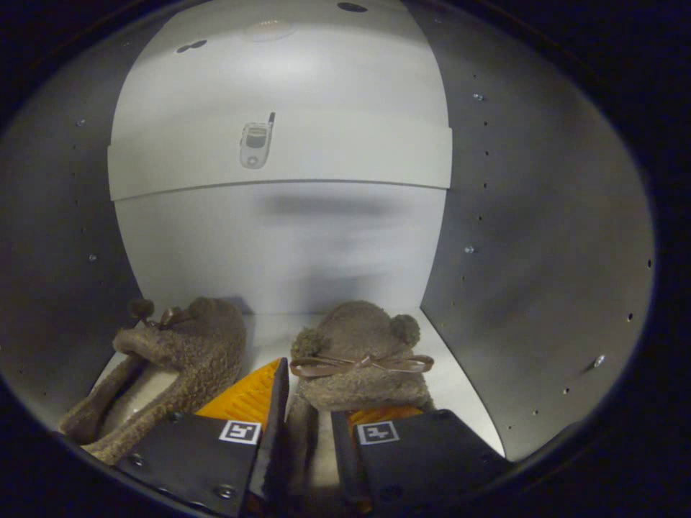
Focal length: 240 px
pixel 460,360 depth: 17 centimeters
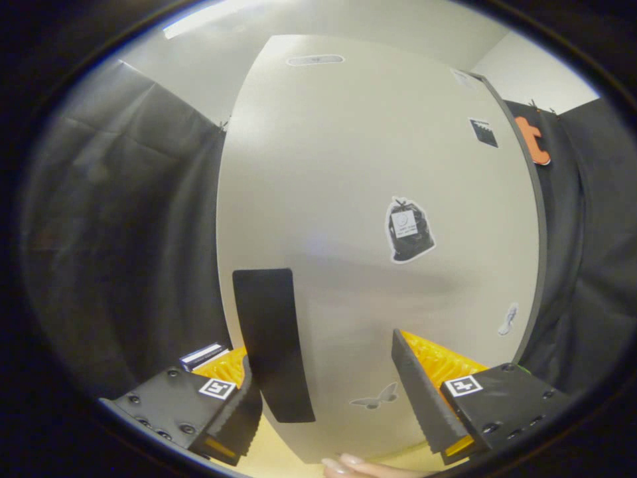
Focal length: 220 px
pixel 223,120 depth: 90 centimeters
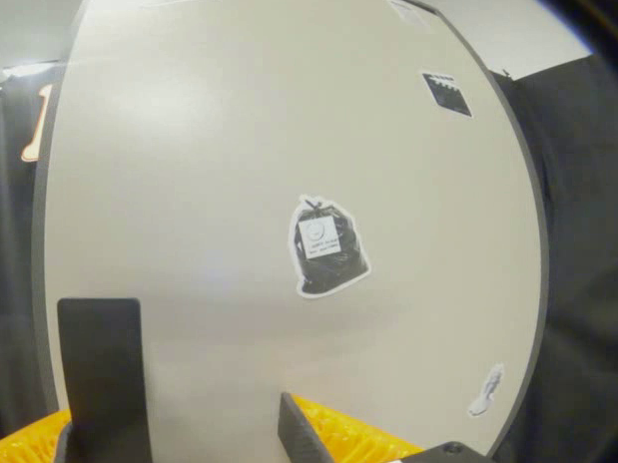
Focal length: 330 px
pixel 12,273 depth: 52 centimeters
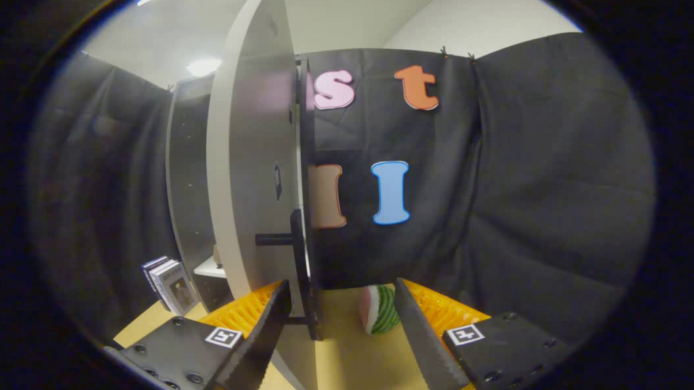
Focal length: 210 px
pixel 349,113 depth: 87 centimeters
